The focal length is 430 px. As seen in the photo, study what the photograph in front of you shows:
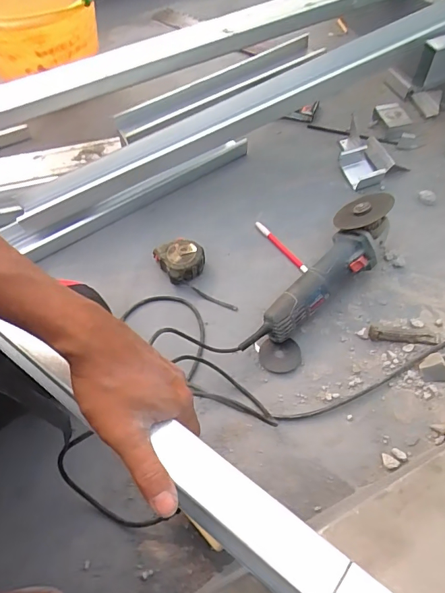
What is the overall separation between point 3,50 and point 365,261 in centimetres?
82.4

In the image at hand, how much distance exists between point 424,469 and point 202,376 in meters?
0.33

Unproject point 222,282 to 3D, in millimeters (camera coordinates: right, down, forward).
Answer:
(-1, -24, 762)

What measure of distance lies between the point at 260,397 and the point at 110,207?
0.45 m

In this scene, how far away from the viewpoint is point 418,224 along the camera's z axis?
778mm

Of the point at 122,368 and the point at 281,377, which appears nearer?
the point at 122,368

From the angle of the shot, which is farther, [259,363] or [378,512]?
[259,363]

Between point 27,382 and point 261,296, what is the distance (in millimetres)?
400

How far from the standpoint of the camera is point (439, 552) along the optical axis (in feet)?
1.12

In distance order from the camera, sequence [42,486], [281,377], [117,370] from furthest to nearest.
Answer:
[281,377], [42,486], [117,370]

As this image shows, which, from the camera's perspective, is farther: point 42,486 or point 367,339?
point 367,339

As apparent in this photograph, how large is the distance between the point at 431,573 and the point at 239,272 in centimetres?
52.6

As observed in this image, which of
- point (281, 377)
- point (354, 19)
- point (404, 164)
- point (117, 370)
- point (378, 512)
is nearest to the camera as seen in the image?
point (117, 370)

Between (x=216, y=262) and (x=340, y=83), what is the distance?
40.4cm

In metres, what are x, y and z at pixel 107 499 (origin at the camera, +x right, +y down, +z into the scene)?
(-0.149, 0.263, 0.558)

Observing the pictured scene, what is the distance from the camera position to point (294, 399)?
2.066ft

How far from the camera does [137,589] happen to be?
520 millimetres

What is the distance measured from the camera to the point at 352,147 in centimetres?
89.6

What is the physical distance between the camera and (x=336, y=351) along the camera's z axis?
67.6 centimetres

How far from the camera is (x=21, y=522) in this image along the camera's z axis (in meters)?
0.55

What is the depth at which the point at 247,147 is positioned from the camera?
898 millimetres

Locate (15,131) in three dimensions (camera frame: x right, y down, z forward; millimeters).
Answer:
(-448, -358, 934)

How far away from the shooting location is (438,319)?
69.2cm
